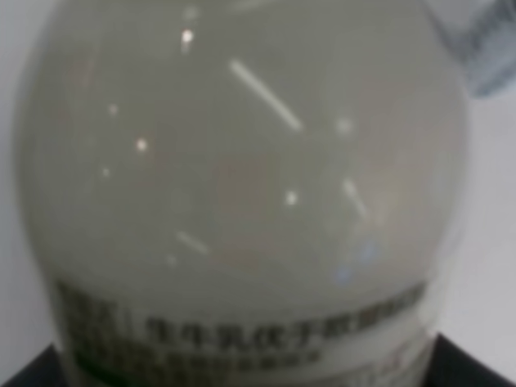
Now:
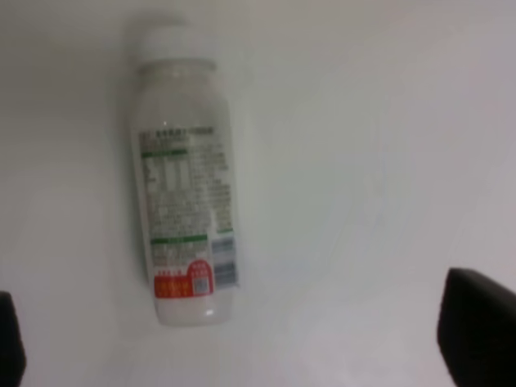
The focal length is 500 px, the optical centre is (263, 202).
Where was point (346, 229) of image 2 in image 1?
out of view
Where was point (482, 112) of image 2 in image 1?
out of view
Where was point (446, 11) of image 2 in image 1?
out of view
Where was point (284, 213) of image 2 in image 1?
out of view
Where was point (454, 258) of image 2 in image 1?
out of view
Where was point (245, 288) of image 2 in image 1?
out of view
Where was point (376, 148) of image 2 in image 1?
out of view
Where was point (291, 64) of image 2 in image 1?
out of view
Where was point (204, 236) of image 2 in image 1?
out of view
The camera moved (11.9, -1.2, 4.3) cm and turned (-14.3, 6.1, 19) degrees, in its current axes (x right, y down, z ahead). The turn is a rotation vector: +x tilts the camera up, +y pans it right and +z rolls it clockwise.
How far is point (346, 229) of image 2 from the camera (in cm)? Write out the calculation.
In image 1: out of view, so can't triangulate
Estimated depth ≈ 30.5 cm
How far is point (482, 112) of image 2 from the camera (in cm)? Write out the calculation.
In image 1: out of view, so can't triangulate
Estimated depth ≈ 31.2 cm
